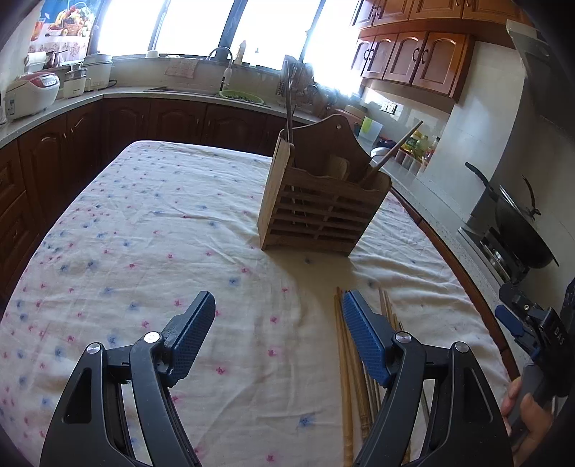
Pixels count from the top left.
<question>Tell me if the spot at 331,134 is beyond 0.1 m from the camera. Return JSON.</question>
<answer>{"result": true}</answer>
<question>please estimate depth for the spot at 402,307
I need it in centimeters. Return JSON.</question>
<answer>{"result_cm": 27.3}</answer>
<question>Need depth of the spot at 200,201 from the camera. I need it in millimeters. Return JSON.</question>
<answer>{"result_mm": 328}</answer>
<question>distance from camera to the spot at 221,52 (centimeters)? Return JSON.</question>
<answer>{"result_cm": 120.6}</answer>
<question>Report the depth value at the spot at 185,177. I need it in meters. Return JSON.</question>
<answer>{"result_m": 0.373}</answer>
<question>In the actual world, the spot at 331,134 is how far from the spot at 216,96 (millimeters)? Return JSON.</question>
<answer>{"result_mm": 1284}</answer>
